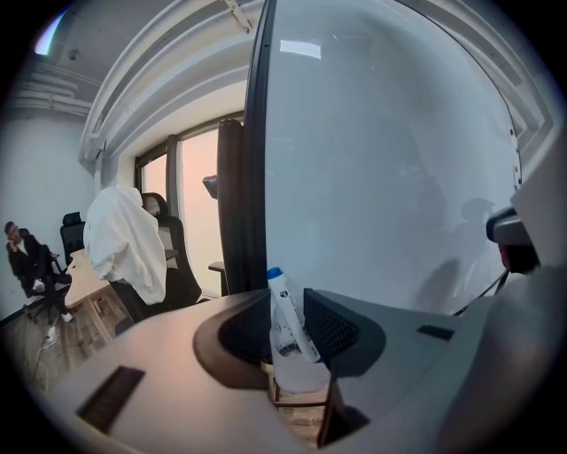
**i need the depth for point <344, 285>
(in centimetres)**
12.8

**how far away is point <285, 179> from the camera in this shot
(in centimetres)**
11.1

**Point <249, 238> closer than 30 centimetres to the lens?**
Yes

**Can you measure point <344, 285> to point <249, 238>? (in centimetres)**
10.8

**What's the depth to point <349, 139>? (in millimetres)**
102

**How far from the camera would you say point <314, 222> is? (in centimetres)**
11.7

